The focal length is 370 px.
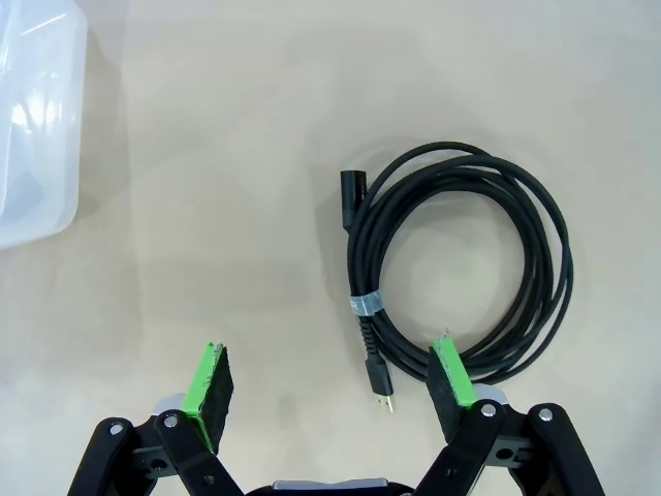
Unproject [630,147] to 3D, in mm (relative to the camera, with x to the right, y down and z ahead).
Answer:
(231, -82, 210)

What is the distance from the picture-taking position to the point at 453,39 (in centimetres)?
20.8

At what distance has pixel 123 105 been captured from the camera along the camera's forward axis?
0.211 m

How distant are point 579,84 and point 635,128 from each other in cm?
6.3

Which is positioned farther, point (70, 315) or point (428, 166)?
point (70, 315)

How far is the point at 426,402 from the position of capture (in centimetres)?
21.8

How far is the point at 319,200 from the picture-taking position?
21.3cm

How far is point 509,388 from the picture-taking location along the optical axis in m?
0.218

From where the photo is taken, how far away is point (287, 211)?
0.701ft

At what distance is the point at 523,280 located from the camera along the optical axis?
8.38 inches

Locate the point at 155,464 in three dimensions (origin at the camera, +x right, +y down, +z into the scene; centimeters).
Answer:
(-5.3, 6.4, 9.3)

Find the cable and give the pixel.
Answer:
(465, 258)

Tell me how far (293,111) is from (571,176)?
0.188 meters

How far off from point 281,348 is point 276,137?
0.410 ft

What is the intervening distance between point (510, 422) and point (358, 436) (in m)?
0.144

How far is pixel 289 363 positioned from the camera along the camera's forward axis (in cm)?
21.7

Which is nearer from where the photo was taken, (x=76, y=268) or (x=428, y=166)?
(x=428, y=166)

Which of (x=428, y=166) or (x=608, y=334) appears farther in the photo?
(x=608, y=334)
